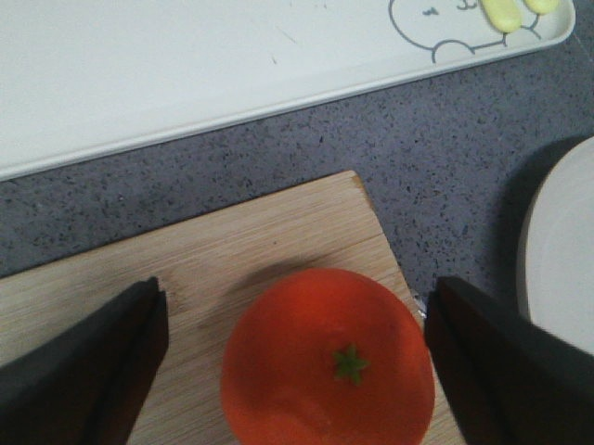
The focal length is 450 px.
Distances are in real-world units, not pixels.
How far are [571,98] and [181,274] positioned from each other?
0.865 ft

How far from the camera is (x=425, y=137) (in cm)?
25.4

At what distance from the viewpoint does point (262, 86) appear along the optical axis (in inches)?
9.12

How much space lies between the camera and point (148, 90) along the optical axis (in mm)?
217

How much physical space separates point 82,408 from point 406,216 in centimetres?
18.8

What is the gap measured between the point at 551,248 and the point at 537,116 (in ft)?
0.276

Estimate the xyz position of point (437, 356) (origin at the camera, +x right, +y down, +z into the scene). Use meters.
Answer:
(0.033, 0.036, 0.107)

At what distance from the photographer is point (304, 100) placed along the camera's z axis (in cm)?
22.8

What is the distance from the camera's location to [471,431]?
90 mm

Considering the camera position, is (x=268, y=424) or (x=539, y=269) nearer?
(x=268, y=424)

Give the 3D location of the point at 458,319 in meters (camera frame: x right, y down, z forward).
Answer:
(0.034, 0.025, 0.096)

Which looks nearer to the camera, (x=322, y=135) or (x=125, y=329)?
(x=125, y=329)

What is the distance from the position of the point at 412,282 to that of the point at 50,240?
0.541 ft

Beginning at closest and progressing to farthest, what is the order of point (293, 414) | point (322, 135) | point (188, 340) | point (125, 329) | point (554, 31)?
1. point (125, 329)
2. point (293, 414)
3. point (188, 340)
4. point (322, 135)
5. point (554, 31)

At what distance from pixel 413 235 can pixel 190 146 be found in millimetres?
120

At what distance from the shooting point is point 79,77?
8.32 inches

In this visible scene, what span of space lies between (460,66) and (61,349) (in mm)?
248

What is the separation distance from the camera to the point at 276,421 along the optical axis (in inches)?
4.58

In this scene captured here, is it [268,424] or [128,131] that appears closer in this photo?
[268,424]

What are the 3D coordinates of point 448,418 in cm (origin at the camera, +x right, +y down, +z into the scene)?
(6.4, 9.2, 19.4)

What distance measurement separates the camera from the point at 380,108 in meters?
0.252

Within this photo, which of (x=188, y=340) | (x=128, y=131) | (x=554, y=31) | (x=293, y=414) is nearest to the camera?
(x=293, y=414)

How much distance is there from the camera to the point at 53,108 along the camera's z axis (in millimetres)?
204
